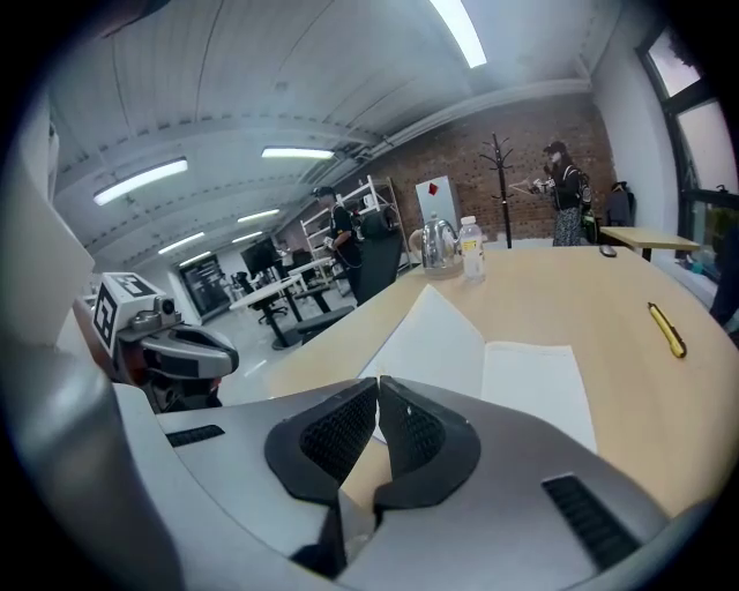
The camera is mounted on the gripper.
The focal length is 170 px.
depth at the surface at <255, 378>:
161.2 cm
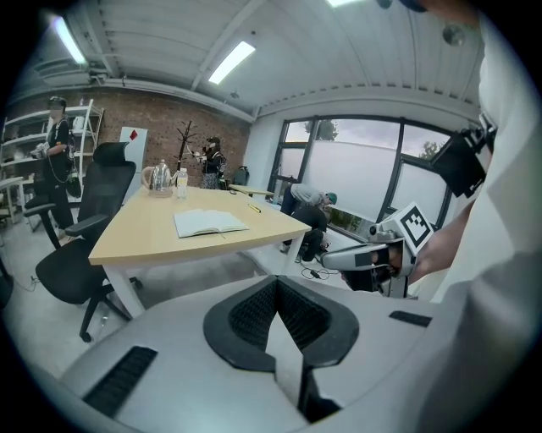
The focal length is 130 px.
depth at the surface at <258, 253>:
170.7 cm
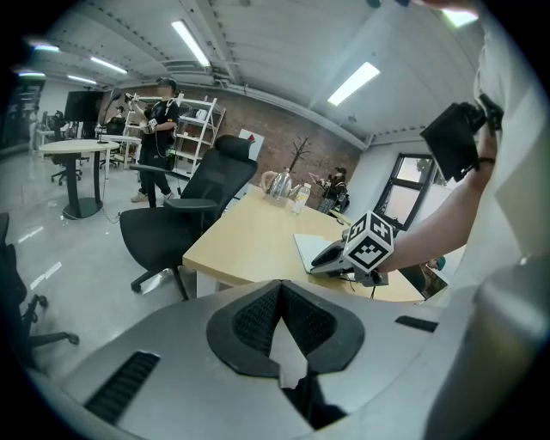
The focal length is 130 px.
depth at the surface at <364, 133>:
280.3 cm
